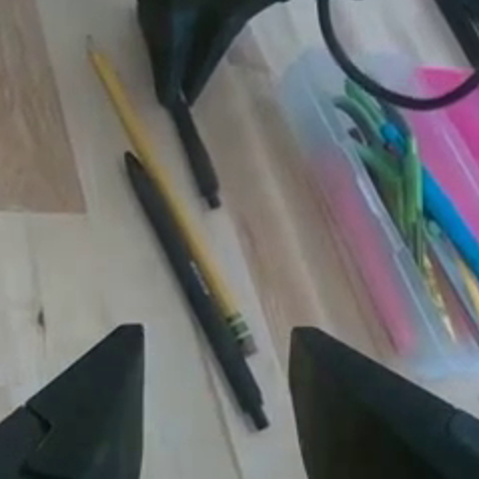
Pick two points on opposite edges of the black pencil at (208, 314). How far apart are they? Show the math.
True size ≈ 14.5 cm
Opposite edges: (128, 152), (264, 427)
Size in the image = √((264 - 128)² + (427 - 152)²) = 307 px
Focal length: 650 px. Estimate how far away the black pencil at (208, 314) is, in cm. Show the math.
Depth = focal length · true size / size in the image = 650 · 14.5 / 307 = 30.7 cm
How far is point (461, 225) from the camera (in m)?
0.42
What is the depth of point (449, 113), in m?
0.55
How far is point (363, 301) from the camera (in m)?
0.38
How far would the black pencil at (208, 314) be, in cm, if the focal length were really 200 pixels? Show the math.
Depth = focal length · true size / size in the image = 200 · 14.5 / 307 = 9.4 cm
